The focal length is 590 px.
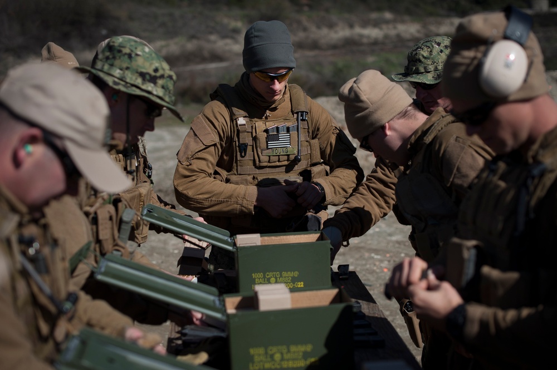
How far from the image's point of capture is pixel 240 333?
2.60m

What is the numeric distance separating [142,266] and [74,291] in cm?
40

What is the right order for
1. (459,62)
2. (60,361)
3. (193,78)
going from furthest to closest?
(193,78) > (459,62) > (60,361)

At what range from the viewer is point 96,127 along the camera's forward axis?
2.21 meters

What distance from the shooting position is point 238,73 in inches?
918

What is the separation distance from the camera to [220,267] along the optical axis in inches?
191

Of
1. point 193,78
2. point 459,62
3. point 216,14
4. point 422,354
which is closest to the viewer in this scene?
point 459,62

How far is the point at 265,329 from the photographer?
8.54ft

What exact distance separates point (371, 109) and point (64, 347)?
2.42 metres

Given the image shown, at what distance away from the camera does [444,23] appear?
33.2 m

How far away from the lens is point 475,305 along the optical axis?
2.38m

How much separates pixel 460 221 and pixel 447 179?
549 mm

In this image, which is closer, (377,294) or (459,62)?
(459,62)

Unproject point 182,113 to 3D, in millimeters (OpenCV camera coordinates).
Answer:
(-2881, -2167, 17938)

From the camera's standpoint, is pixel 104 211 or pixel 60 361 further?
pixel 104 211

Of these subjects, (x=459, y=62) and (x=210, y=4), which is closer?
(x=459, y=62)

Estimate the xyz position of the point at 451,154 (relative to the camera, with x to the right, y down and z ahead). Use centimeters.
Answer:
(97, -17, 332)

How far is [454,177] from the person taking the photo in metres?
3.28

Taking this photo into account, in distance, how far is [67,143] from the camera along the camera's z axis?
6.95 ft

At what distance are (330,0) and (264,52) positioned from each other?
3428 cm

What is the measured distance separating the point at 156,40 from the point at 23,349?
26.5m

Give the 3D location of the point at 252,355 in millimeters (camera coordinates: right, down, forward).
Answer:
(-117, 756, 2629)

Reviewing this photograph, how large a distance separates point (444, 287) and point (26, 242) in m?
1.64
